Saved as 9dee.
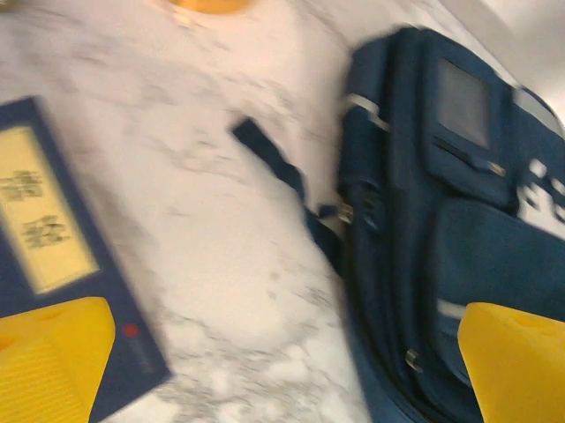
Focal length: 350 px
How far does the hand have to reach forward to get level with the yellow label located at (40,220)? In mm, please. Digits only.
95

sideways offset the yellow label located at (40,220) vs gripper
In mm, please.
left by 139

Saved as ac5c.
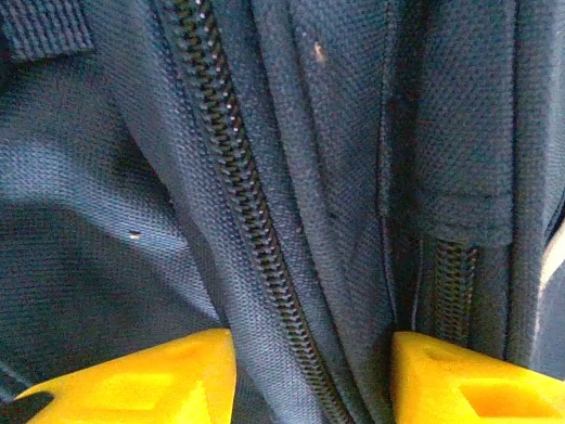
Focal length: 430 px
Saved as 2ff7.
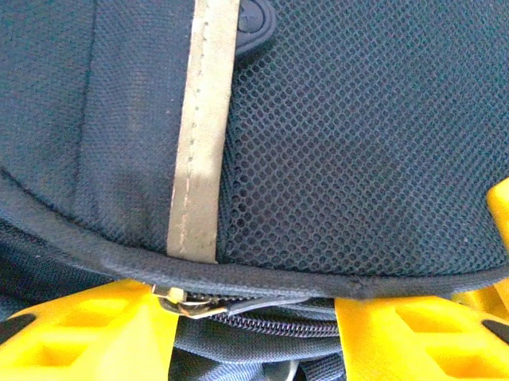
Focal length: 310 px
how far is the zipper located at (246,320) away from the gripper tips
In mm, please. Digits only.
13

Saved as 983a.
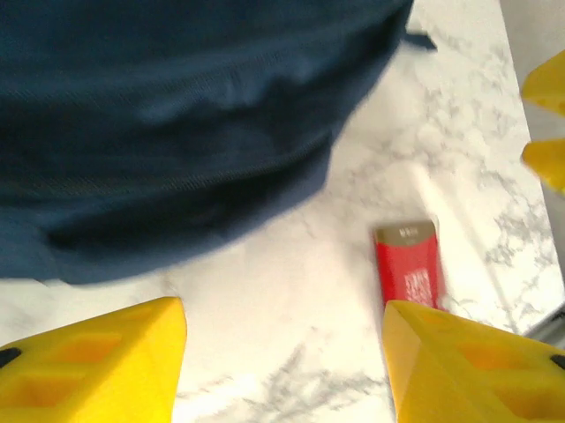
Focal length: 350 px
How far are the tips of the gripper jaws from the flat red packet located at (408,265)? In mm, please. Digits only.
233

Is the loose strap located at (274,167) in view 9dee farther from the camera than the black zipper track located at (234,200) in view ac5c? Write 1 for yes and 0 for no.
1

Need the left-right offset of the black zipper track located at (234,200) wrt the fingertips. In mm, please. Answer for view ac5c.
left by 13

